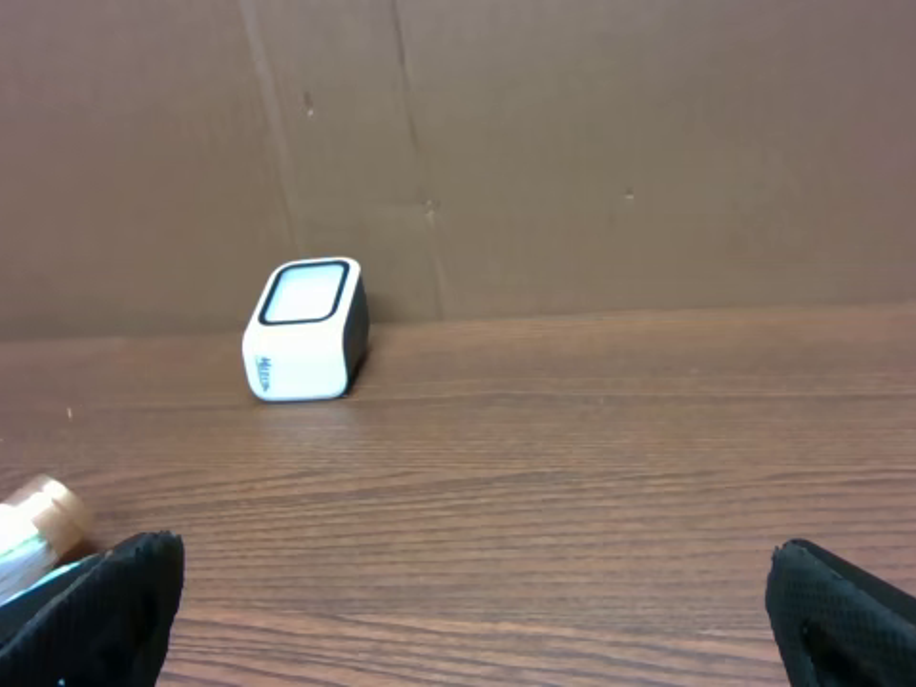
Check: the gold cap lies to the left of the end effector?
yep
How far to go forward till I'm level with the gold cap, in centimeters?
That'd be 20.8 cm.
